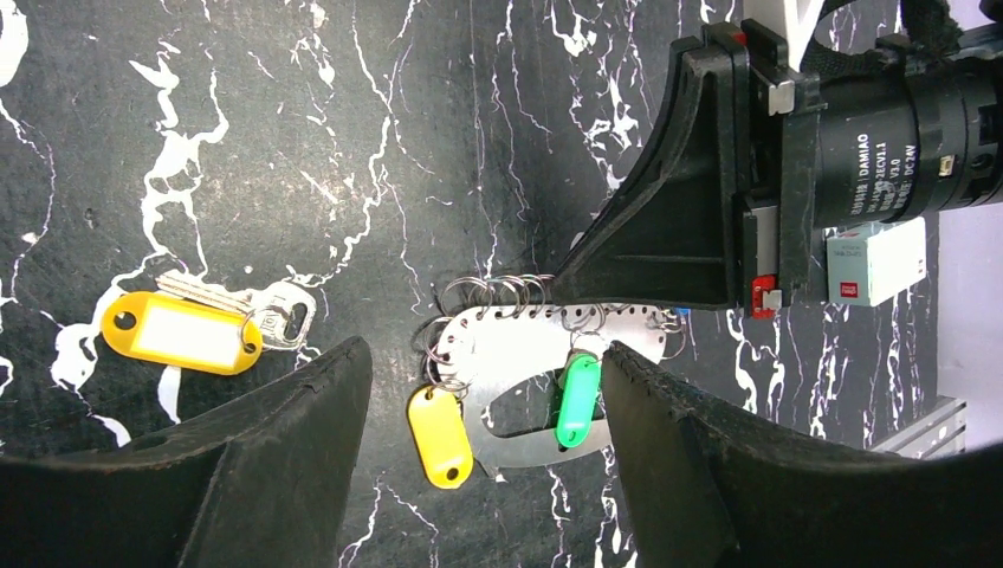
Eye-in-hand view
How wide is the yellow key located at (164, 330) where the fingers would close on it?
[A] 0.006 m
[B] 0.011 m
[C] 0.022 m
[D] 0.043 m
C

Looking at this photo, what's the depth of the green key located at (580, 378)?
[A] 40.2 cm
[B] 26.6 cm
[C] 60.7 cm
B

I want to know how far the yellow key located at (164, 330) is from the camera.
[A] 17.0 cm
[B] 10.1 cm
A

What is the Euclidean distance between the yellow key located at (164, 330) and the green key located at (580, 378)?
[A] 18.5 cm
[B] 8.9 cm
A

